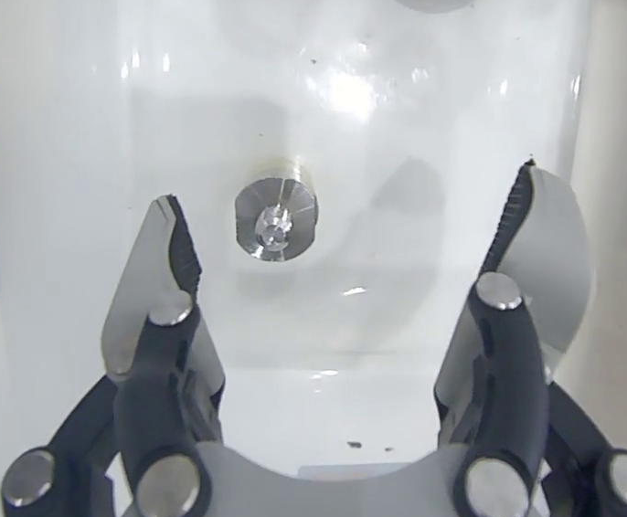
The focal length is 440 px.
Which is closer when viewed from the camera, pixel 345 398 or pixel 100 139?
pixel 100 139

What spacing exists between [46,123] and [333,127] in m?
0.10

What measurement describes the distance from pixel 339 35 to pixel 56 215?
0.398 ft

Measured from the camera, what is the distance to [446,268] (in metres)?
0.18

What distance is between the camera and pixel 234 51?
0.486 ft

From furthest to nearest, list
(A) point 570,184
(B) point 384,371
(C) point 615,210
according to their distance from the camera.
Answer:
1. (B) point 384,371
2. (A) point 570,184
3. (C) point 615,210

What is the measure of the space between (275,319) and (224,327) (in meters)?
0.02

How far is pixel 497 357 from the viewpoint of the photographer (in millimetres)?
77

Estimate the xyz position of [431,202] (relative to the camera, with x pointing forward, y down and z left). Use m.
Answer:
(0.168, -0.022, -0.046)

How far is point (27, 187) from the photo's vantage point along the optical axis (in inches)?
6.31

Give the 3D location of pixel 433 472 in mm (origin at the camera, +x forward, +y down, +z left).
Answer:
(64, 30, -17)

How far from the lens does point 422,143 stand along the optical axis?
16.1 cm

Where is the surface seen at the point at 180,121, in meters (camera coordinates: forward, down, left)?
(0.156, -0.049, 0.048)

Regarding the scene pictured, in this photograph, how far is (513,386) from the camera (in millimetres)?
73

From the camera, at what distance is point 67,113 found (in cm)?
15.3

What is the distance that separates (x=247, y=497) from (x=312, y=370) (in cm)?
12.9

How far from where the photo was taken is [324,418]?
0.656ft

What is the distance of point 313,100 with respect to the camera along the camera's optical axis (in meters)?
0.15

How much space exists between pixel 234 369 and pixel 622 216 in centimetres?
15.9

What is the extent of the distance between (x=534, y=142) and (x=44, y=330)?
20.1cm

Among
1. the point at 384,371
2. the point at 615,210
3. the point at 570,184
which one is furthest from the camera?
the point at 384,371

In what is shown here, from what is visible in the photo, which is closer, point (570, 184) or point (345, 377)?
point (570, 184)
